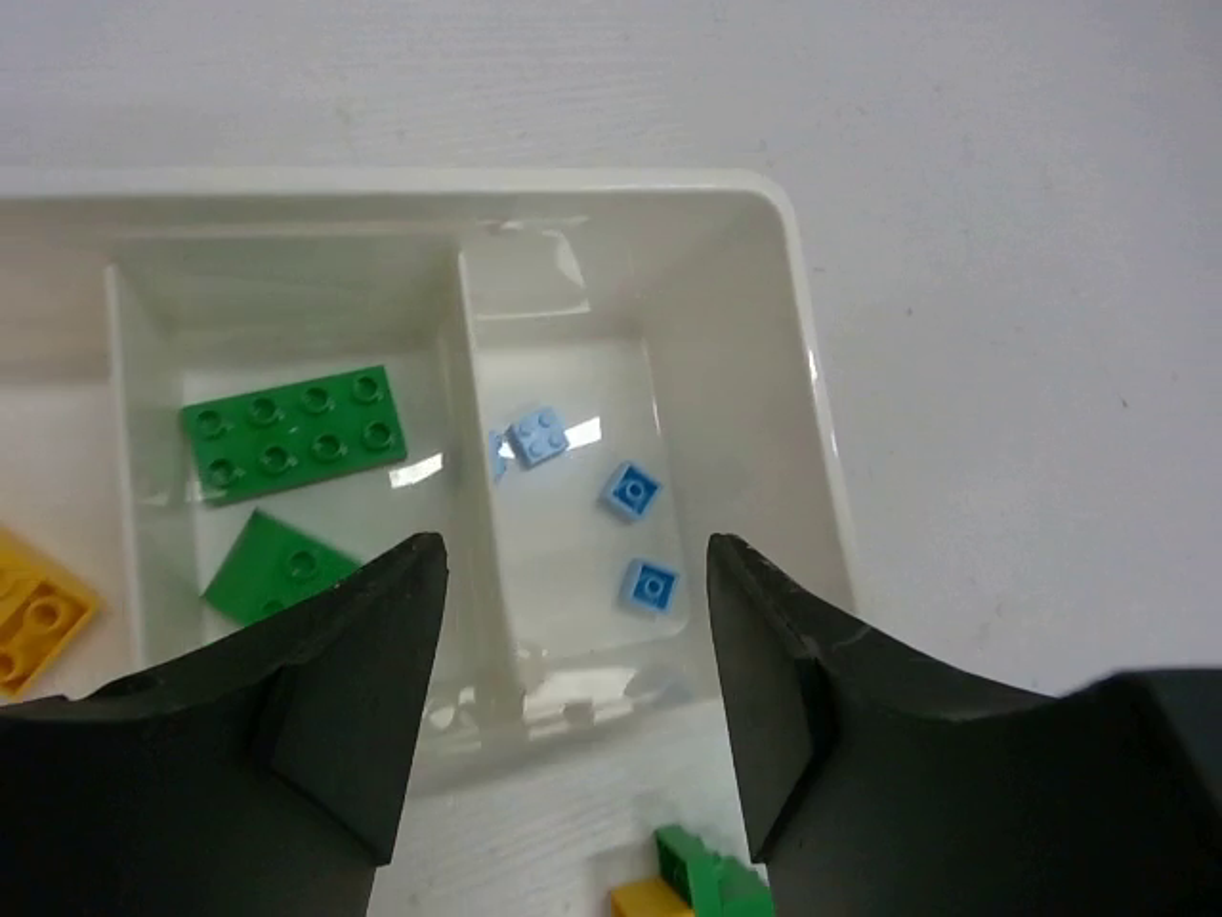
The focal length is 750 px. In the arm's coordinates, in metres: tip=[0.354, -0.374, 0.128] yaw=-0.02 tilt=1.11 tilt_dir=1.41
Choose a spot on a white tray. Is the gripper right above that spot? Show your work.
White tray: pixel (802, 325)
Going straight down, the gripper lands at: (507, 580)
Gap right in the picture: about 0.066 m
Gap up in the picture: about 0.064 m
Picture right, in the arm's axes = (cos(yaw), sin(yaw)) = (cos(-0.02), sin(-0.02)) = (1.000, -0.020)
Picture up, in the arm's axes = (-sin(yaw), cos(yaw)) = (0.020, 1.000)
Move = gap right * picture right + gap up * picture up = 0.066 * (1.000, -0.020) + 0.064 * (0.020, 1.000) = (0.067, 0.063) m
Goal = tip + move = (0.354, -0.374) + (0.067, 0.063) = (0.421, -0.311) m
Length of the move = sqrt(0.067^2 + 0.063^2) = 0.092 m
Lined up (within 0.02 m)? 0.092 >= 0.02, so no
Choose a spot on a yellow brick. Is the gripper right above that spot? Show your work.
Yellow brick: pixel (35, 608)
Going straight down, the gripper lands at: (507, 580)
Gap right in the picture: about -0.134 m
Gap up in the picture: about -0.010 m
Picture right, in the arm's axes = (cos(yaw), sin(yaw)) = (cos(-0.02), sin(-0.02)) = (1.000, -0.020)
Picture up, in the arm's axes = (-sin(yaw), cos(yaw)) = (0.020, 1.000)
Move = gap right * picture right + gap up * picture up = -0.134 * (1.000, -0.020) + (-0.010) * (0.020, 1.000) = (-0.134, -0.007) m
Goal = tip + move = (0.354, -0.374) + (-0.134, -0.007) = (0.220, -0.381) m
Length of the move = sqrt((-0.134)^2 + (-0.007)^2) = 0.134 m
Lined up (within 0.02 m)? 0.134 >= 0.02, so no
